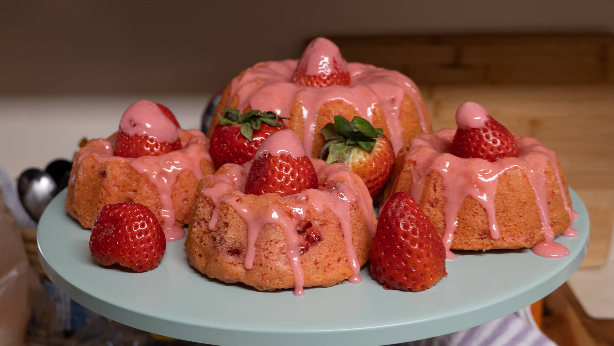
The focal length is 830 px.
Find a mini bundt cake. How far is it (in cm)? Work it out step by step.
Pixel: (328, 95)
Edge pixels: (229, 85), (424, 107)
Size in the image = √((424 − 229)² + (107 − 85)²) = 196 px
Physical size ≈ 10.7 cm
Distance from the camera = focal length × physical size / size in the image = 830 × 10.7 / 196 = 45.3 cm
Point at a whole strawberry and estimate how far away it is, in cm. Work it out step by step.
Pixel: (406, 247)
Edge pixels: (395, 193), (415, 290)
Size in the image = √((415 − 395)² + (290 − 193)²) = 99 px
Physical size ≈ 4.3 cm
Distance from the camera = focal length × physical size / size in the image = 830 × 4.3 / 99 = 36.1 cm
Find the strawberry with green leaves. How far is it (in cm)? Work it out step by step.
Pixel: (360, 150)
Edge pixels: (329, 122), (389, 177)
Size in the image = √((389 − 329)² + (177 − 122)²) = 81 px
Physical size ≈ 4.1 cm
Distance from the camera = focal length × physical size / size in the image = 830 × 4.1 / 81 = 42.0 cm
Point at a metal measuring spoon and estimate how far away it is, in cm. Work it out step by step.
Pixel: (35, 191)
Edge pixels: (35, 220), (36, 169)
Size in the image = √((36 − 35)² + (220 − 169)²) = 51 px
Physical size ≈ 3.3 cm
Distance from the camera = focal length × physical size / size in the image = 830 × 3.3 / 51 = 53.7 cm
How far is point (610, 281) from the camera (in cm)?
64.8
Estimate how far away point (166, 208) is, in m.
0.416
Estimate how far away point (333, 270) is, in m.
0.370
